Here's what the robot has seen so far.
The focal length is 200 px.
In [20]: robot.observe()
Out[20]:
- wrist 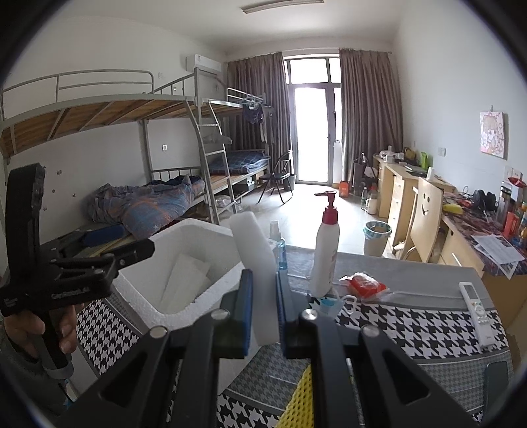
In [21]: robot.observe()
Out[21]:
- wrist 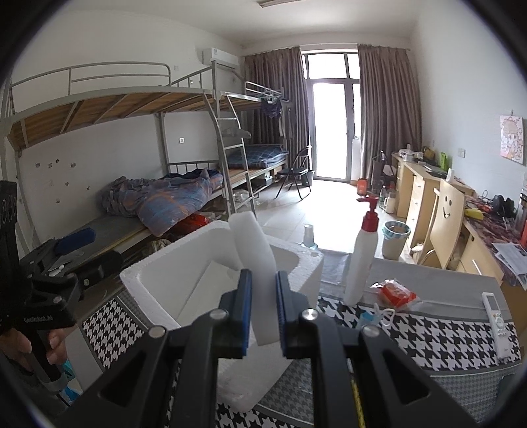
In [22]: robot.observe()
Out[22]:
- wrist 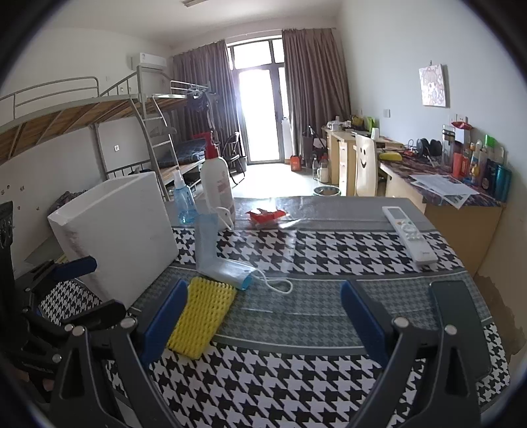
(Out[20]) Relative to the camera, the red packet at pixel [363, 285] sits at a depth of 1.1 ft.
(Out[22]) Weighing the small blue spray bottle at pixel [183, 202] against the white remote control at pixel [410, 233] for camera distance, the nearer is the white remote control.
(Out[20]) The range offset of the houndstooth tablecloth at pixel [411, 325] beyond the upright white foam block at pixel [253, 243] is 0.4 ft.
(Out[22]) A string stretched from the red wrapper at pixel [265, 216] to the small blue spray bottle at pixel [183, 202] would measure 0.7 ft.
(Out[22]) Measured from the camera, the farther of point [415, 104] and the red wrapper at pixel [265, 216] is point [415, 104].
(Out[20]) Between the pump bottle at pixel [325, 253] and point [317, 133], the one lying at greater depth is point [317, 133].
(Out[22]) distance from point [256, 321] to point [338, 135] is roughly 6.9 ft
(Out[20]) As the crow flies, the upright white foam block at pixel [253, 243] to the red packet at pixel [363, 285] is 1.0 ft.
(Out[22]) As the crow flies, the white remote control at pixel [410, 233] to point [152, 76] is 14.2 ft.
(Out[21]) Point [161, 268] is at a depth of 0.7 ft.
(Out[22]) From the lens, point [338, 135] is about 6.2 ft away.
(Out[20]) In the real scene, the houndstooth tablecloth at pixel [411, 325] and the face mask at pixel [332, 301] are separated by 0.6 ft, point to point.
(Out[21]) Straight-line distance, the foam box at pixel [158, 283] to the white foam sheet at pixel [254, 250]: 0.6 ft.
